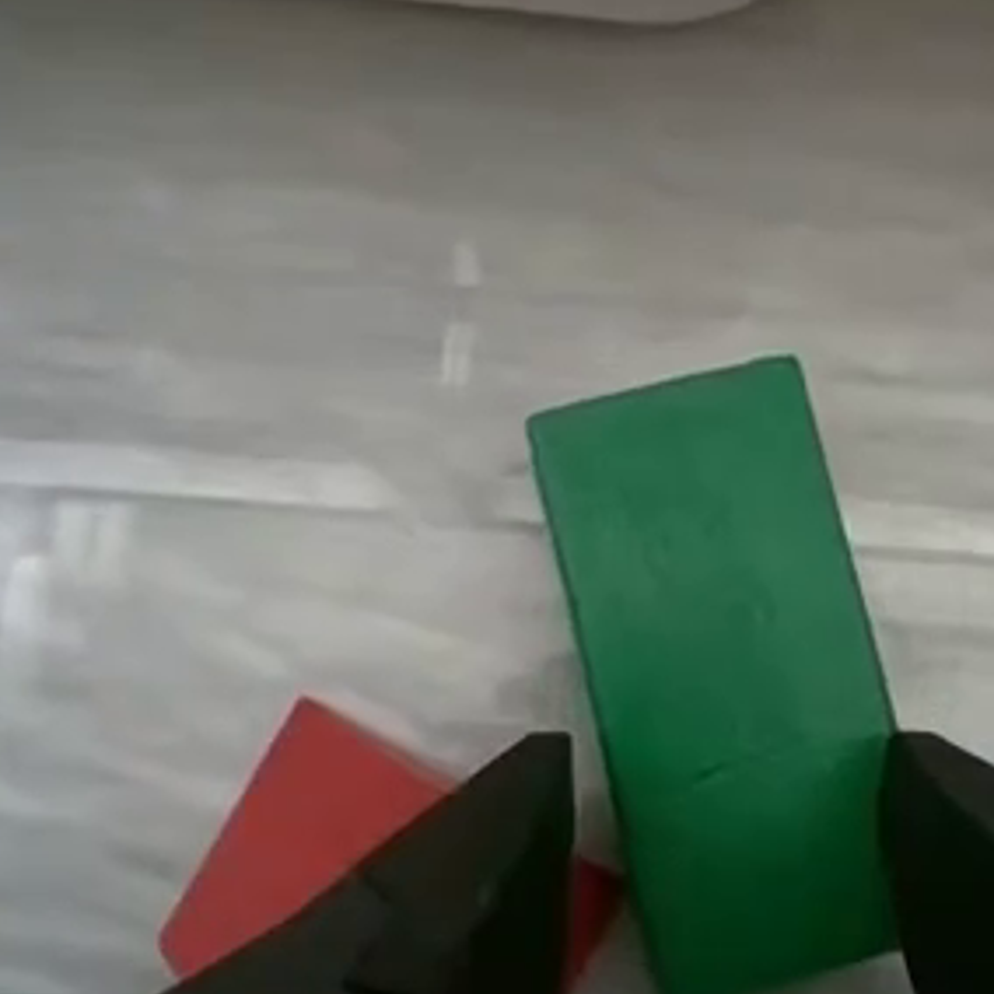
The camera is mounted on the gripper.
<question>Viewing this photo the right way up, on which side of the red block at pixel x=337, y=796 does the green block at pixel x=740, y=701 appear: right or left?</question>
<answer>right</answer>
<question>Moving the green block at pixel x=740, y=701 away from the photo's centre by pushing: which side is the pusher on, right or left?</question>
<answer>left</answer>
